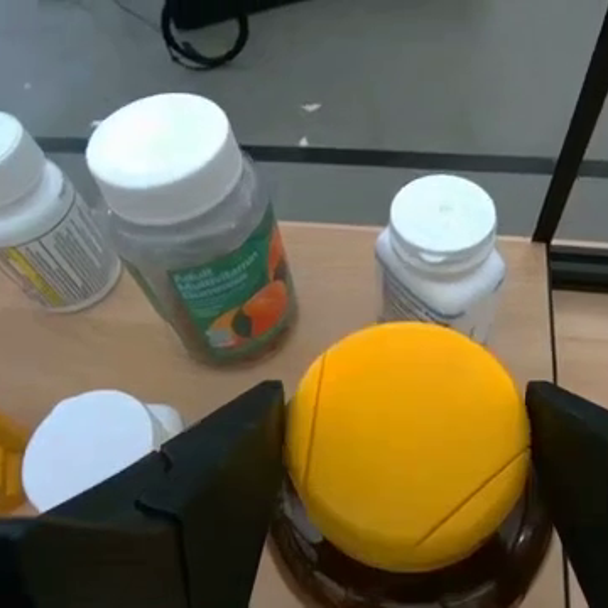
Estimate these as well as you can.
Prompt: On the horizontal interval spanning the centers of the green label at (233, 289) and the yellow cap at (406, 448), which end, right or left, is the green label at (233, 289) at?
Response: Left

Prompt: In a horizontally flipped copy of this photo, which side of the yellow cap at (406, 448) would the green label at (233, 289) be on: left or right?
Response: Right

Prompt: To touch the yellow cap at (406, 448), would the camera have to travel farther than the green label at (233, 289) is from it?
Response: No

Prompt: Suppose a haze effect is added that grows stronger toward the bottom of the picture; which of the yellow cap at (406, 448) or the small white bottle at (439, 260) looks hazier?
Response: The yellow cap

Prompt: Suppose the green label at (233, 289) and the yellow cap at (406, 448) traded spots. Would the green label at (233, 289) then be nearer the camera than the yellow cap at (406, 448)?
Response: Yes

